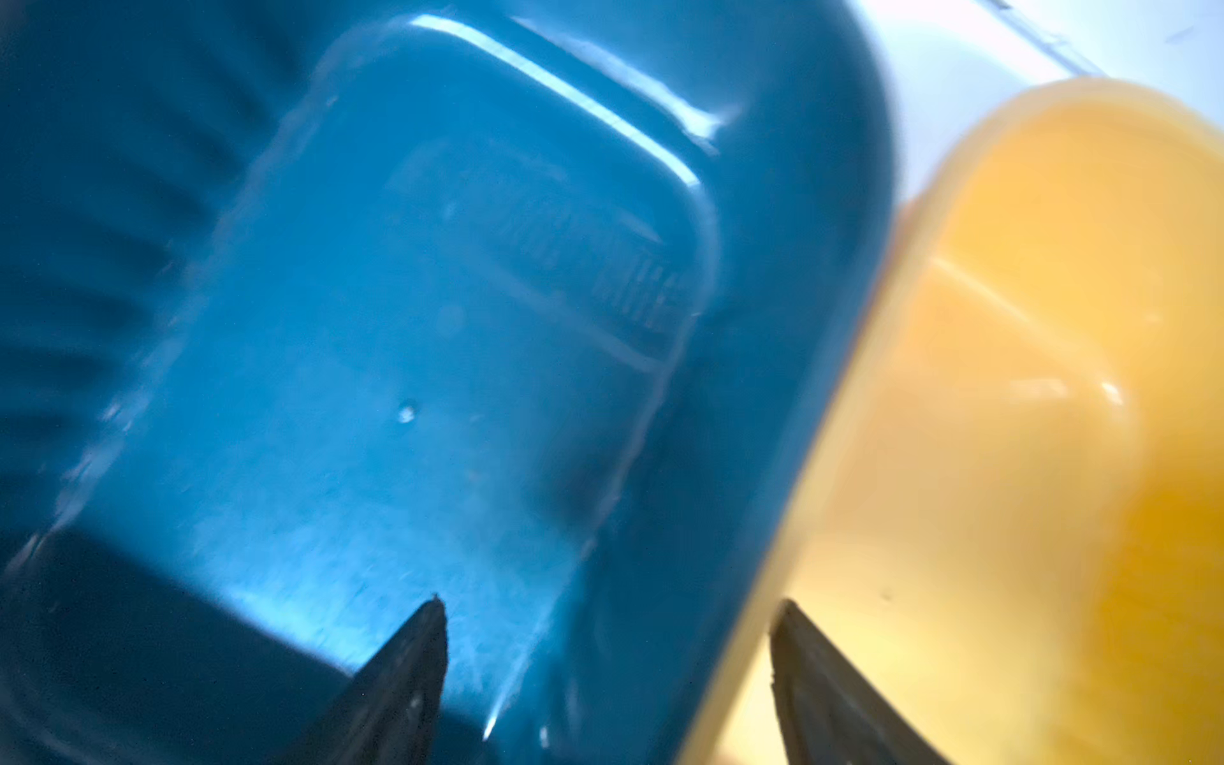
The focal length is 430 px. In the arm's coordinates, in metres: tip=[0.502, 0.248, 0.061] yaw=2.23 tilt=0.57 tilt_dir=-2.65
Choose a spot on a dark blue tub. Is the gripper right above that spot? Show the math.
Dark blue tub: pixel (435, 277)
Going straight down, the gripper lands at: (592, 562)
Gap right in the picture ≈ -0.048 m
Gap up in the picture ≈ 0.083 m
Picture right, in the arm's axes = (cos(yaw), sin(yaw)) = (cos(2.23), sin(2.23)) = (-0.612, 0.790)
Picture up, in the arm's axes = (-sin(yaw), cos(yaw)) = (-0.790, -0.612)
Move = gap right × picture right + gap up × picture up = -0.048 × (-0.612, 0.790) + 0.083 × (-0.790, -0.612) = (-0.036, -0.089) m
Target = tip + move = (0.502, 0.248) + (-0.036, -0.089) = (0.466, 0.159) m
Distance to move = √((-0.036)² + (-0.089)²) = 0.096 m
Lined up (within 0.02 m)? 0.096 ≥ 0.02, so no
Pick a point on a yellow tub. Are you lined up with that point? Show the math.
Yellow tub: pixel (1001, 551)
Going straight down, the gripper lands at: (592, 562)
Gap right in the picture ≈ 0.150 m
Gap up in the picture ≈ -0.005 m (as if seen from straight overhead; perspective puts the point's pixel above the landing spot)
Picture right, in the arm's axes = (cos(yaw), sin(yaw)) = (cos(2.23), sin(2.23)) = (-0.612, 0.790)
Picture up, in the arm's axes = (-sin(yaw), cos(yaw)) = (-0.790, -0.612)
Move = gap right × picture right + gap up × picture up = 0.150 × (-0.612, 0.790) + (-0.005) × (-0.790, -0.612) = (-0.088, 0.122) m
Target = tip + move = (0.502, 0.248) + (-0.088, 0.122) = (0.414, 0.370) m
Distance to move = √((-0.088)² + 0.122²) = 0.150 m
Lined up (within 0.02 m)? 0.150 ≥ 0.02, so no
